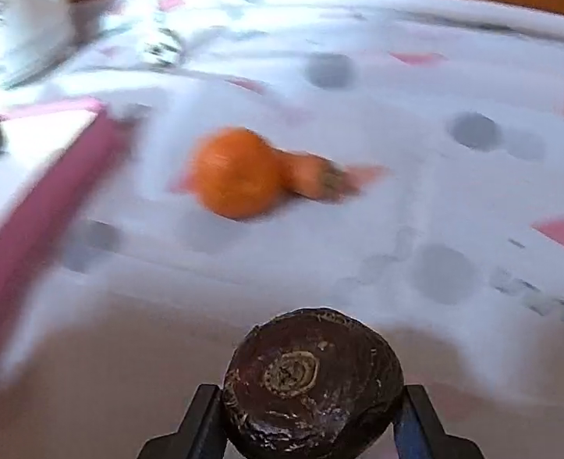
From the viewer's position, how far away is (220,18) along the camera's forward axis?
1.409 feet

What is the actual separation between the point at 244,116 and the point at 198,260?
0.382 feet

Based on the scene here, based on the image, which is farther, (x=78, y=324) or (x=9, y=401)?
(x=78, y=324)

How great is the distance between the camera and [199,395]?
0.351 ft

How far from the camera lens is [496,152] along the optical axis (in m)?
0.244

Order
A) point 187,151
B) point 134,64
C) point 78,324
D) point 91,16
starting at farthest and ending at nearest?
point 91,16 > point 134,64 > point 187,151 > point 78,324

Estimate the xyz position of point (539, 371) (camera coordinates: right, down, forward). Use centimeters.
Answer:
(9.1, 4.9, 14.8)

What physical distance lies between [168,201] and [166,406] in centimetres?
11.0

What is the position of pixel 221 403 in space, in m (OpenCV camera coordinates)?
(-0.015, 0.041, 0.108)

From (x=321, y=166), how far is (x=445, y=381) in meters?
0.111

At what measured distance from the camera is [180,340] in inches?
6.78

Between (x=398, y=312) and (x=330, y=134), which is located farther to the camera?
(x=330, y=134)

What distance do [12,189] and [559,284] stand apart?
299 mm

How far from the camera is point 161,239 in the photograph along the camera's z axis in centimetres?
21.3

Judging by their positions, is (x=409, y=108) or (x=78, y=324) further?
(x=409, y=108)

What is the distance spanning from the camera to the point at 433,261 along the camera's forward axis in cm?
19.2

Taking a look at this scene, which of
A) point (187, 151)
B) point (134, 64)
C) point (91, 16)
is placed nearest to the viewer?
point (187, 151)

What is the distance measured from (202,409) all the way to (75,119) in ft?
0.765

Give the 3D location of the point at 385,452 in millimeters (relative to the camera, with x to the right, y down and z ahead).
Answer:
(31, 68, 133)

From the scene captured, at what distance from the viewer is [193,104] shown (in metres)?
0.290

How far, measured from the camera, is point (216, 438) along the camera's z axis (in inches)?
3.95

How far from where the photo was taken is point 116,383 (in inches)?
6.29

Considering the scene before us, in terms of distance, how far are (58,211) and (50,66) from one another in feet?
0.908
